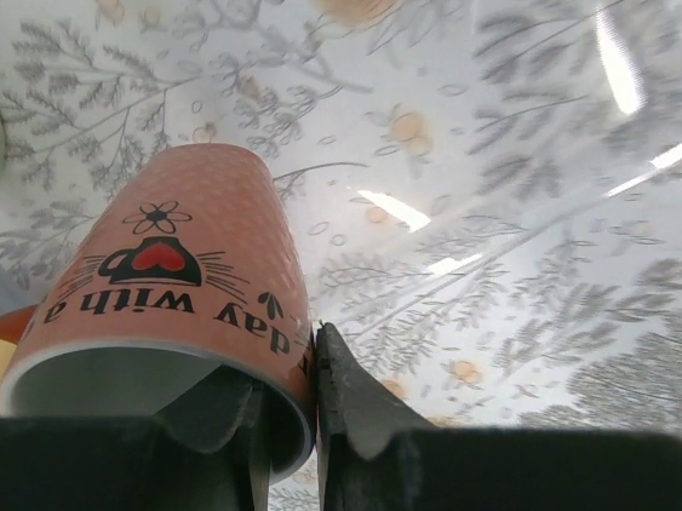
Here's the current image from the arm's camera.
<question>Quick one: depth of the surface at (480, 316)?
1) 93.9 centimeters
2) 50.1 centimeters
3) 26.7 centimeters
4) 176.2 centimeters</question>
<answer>3) 26.7 centimeters</answer>
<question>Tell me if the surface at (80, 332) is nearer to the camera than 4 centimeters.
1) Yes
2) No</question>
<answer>2) No</answer>
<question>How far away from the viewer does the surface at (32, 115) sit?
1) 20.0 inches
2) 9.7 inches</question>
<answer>2) 9.7 inches</answer>
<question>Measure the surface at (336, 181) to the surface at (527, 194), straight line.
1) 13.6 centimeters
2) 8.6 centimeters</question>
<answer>2) 8.6 centimeters</answer>
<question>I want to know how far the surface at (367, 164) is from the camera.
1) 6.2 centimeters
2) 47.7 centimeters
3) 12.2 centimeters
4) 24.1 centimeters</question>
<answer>4) 24.1 centimeters</answer>
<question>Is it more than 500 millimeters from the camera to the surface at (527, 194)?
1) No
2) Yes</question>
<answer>1) No</answer>
